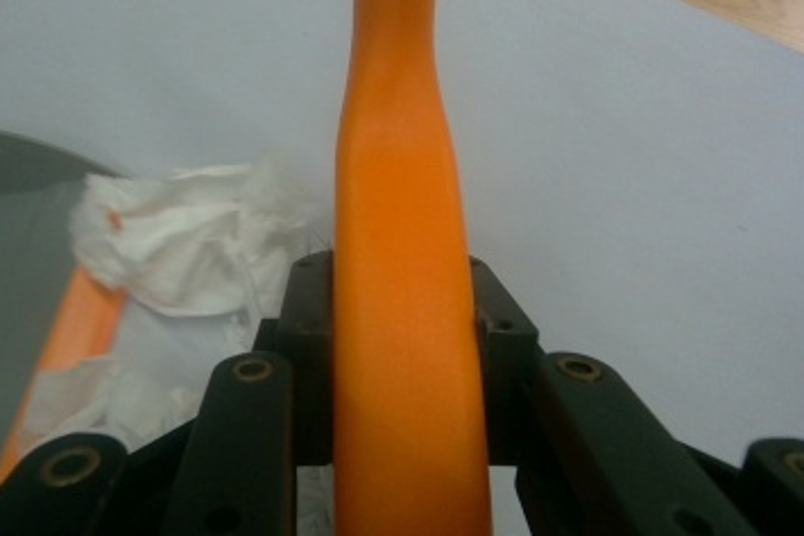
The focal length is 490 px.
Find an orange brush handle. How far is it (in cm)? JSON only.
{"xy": [411, 417], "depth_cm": 7.2}
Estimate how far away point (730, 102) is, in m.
0.194
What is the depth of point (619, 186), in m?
0.178
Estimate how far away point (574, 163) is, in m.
0.183
